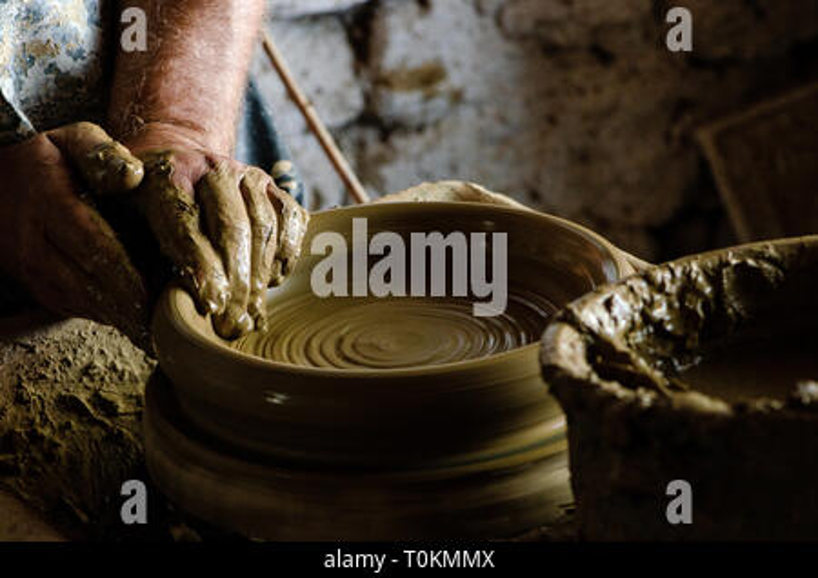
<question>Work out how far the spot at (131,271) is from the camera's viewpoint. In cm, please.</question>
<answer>82 centimetres</answer>
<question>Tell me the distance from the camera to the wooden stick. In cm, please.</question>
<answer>140 centimetres</answer>
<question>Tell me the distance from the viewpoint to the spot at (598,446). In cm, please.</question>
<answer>58 centimetres</answer>
